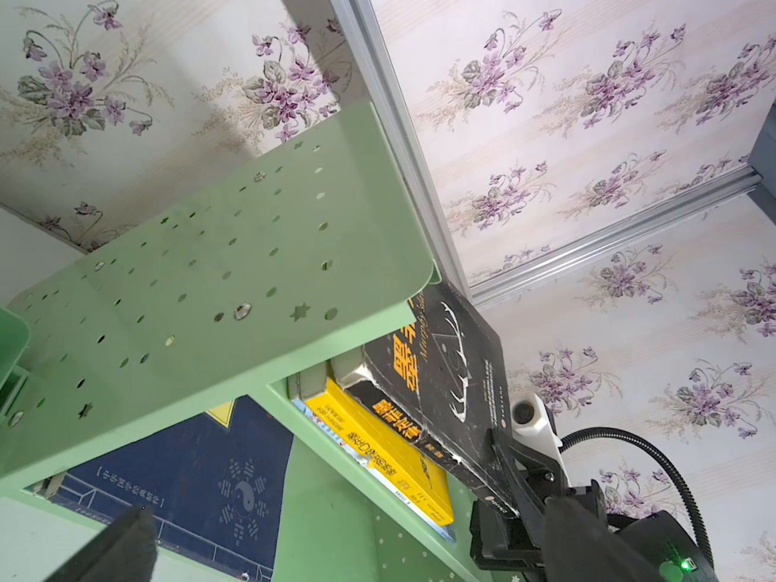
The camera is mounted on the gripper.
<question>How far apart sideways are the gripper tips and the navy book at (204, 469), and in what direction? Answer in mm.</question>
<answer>The left/right gap between the gripper fingers and the navy book at (204, 469) measures 104mm to the left.</answer>
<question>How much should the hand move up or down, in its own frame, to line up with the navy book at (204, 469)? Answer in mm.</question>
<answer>The TCP, moving up or down in the end effector's frame to center on the navy book at (204, 469), needs to go 146mm down.</answer>
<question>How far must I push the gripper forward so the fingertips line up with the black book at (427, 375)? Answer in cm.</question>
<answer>Ignoring sideways offset, the black book at (427, 375) is ahead of the fingertips along the tool axis by 13.7cm.</answer>
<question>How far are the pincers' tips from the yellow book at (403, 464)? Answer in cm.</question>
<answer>The yellow book at (403, 464) is located 16.3cm from the end effector's fingertips.</answer>
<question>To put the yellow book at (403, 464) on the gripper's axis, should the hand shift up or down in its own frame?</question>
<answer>In the end effector's frame, the vertical direction toward the yellow book at (403, 464) is down.</answer>
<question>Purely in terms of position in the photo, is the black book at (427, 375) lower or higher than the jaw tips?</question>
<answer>In the photo, the black book at (427, 375) appears higher than the jaw tips.</answer>
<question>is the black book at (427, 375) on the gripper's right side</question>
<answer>yes</answer>
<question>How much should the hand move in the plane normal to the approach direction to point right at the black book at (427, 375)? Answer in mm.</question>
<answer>In gripper coordinates, pointing the fingers straight at the black book at (427, 375) calls for a shift of 48mm to the right and 64mm down.</answer>
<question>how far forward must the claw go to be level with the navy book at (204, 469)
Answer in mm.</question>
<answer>Along the gripper's pointing direction, the navy book at (204, 469) lies ahead of the fingertips by 145mm.</answer>
